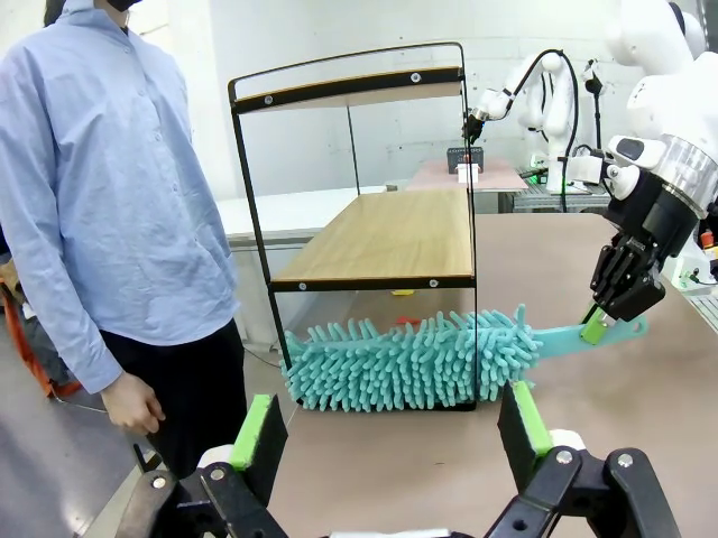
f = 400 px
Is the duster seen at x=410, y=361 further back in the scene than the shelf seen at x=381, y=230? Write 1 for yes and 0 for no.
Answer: 0
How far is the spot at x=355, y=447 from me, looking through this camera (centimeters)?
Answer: approx. 38.9 cm
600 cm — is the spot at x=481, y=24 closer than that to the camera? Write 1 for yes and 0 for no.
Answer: 1
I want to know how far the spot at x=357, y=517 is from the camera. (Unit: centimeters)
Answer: approx. 31.0 cm
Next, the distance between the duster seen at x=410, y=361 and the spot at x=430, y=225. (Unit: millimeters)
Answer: approx. 186 mm
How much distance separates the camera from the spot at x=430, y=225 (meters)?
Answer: approx. 0.497 m
